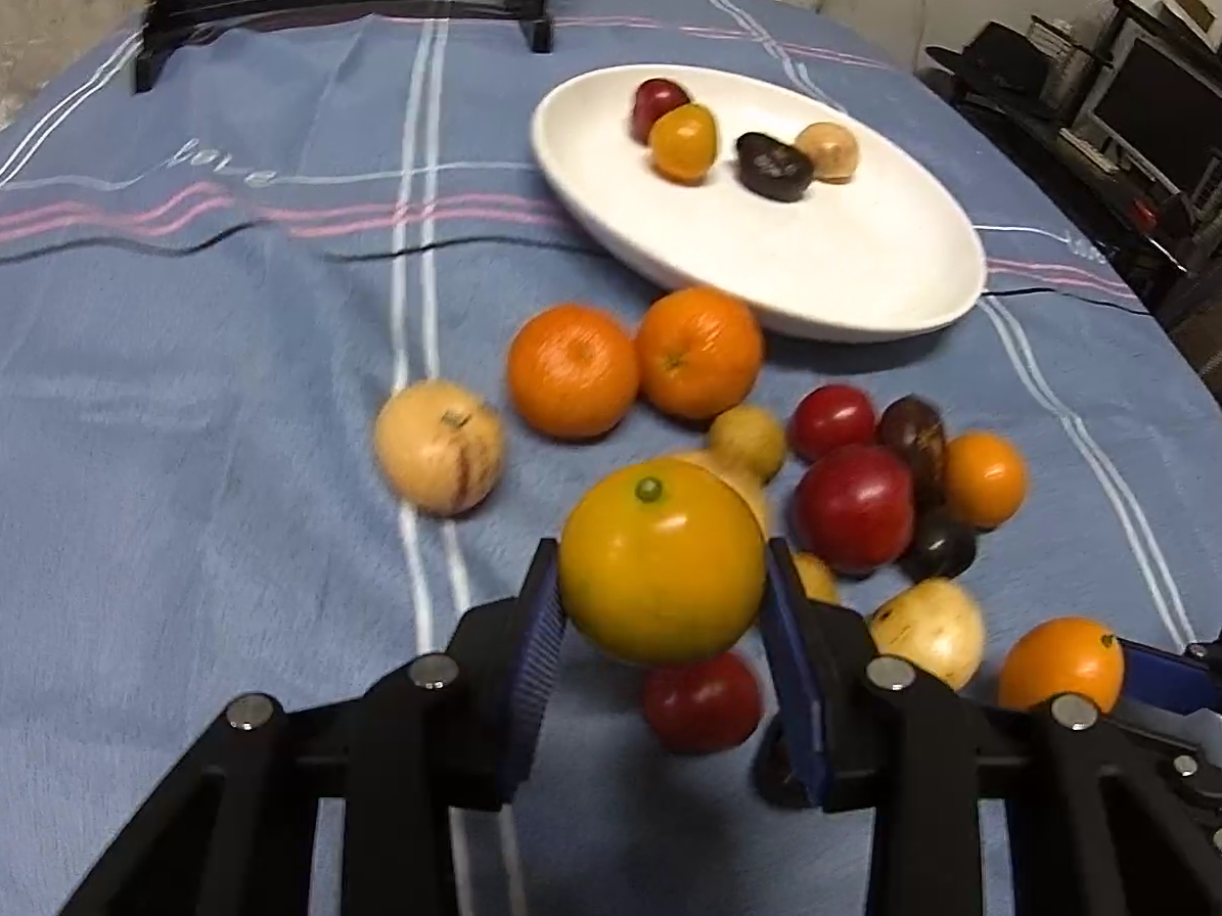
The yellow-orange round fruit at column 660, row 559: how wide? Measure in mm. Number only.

35

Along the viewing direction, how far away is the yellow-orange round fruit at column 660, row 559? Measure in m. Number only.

0.096

